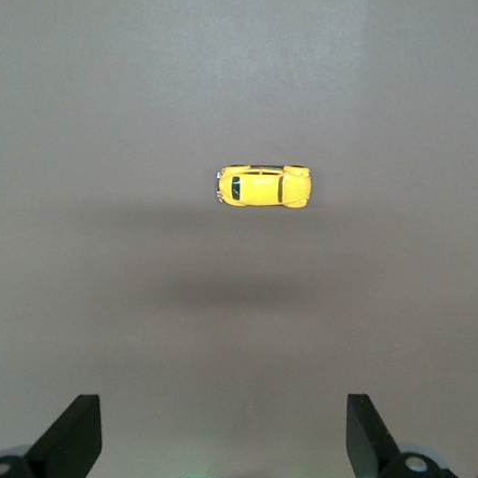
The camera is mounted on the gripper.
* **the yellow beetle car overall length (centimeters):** 10.6
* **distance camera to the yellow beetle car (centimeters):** 46.4
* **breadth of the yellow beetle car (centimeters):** 4.6
